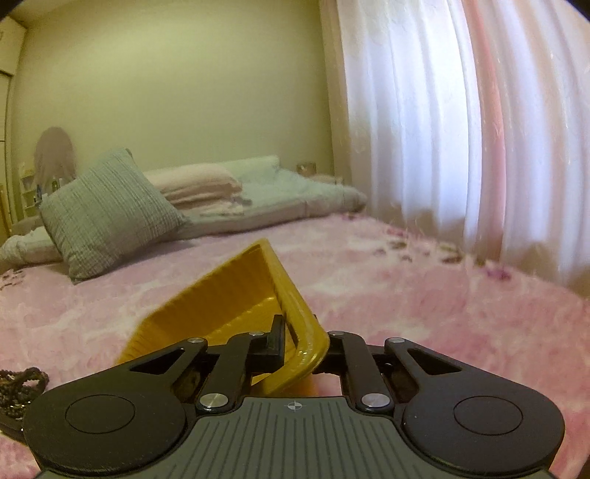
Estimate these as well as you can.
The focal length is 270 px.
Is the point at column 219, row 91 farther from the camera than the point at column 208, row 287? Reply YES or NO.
YES

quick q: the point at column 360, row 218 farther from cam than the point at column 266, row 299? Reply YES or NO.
YES

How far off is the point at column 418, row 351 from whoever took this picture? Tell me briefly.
I'd say 77 millimetres.

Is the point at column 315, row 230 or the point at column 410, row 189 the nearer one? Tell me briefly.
The point at column 315, row 230 is closer to the camera.

